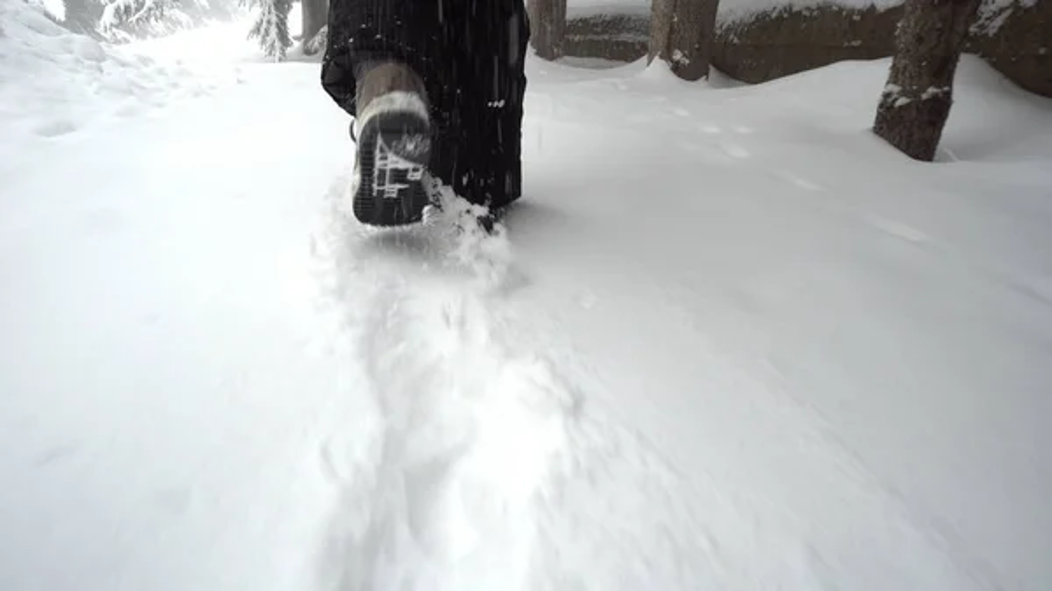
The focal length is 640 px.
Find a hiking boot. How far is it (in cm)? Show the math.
Location: (390, 146)
Opposite edges: (390, 225), (391, 62)
Size in the image = sqrt((391 - 390)**2 + (225 - 62)**2) = 163 px
True size ~ 24.0 cm
Distance = focal length * true size / size in the image = 640 * 24.0 / 163 = 94.2 cm
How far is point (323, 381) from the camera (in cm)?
75.7
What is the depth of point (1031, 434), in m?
0.796
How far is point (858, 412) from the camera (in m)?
0.802
